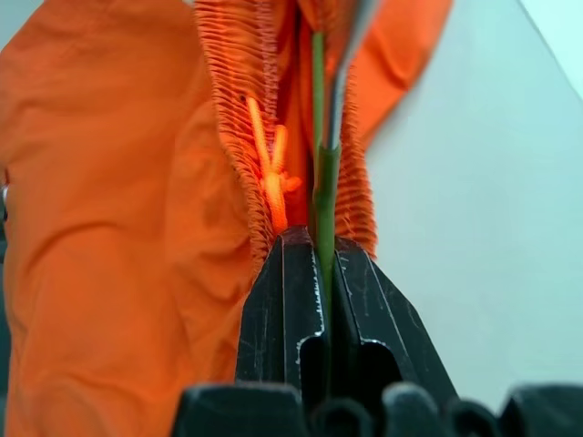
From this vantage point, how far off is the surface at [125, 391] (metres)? 0.161 metres
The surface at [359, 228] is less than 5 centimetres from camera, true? no
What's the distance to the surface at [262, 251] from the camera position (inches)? 4.2 inches
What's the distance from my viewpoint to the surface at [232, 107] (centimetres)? 12.6 centimetres
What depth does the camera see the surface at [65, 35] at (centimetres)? 21.6 centimetres
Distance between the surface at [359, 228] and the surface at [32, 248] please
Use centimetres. 17.6 centimetres
